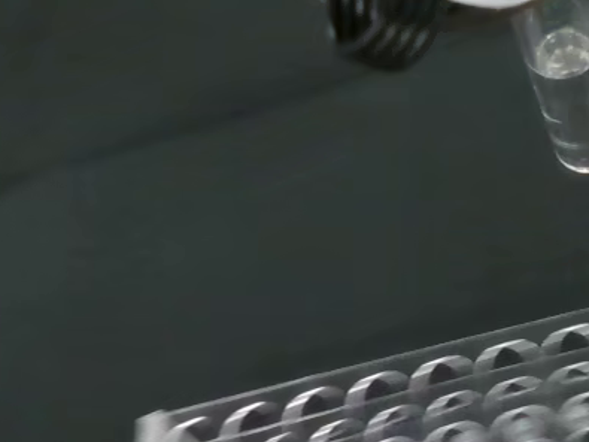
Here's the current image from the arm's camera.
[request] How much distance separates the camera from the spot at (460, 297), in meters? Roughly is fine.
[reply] Around 0.42 m.
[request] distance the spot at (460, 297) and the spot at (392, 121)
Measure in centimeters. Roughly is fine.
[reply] Around 11 cm, point to point.
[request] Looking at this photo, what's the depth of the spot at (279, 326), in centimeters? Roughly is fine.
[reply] The spot at (279, 326) sits about 44 cm away.
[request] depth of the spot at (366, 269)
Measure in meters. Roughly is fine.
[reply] The spot at (366, 269) sits about 0.44 m away.
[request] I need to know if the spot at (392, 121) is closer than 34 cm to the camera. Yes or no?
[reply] No
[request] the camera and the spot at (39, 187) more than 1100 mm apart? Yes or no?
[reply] No
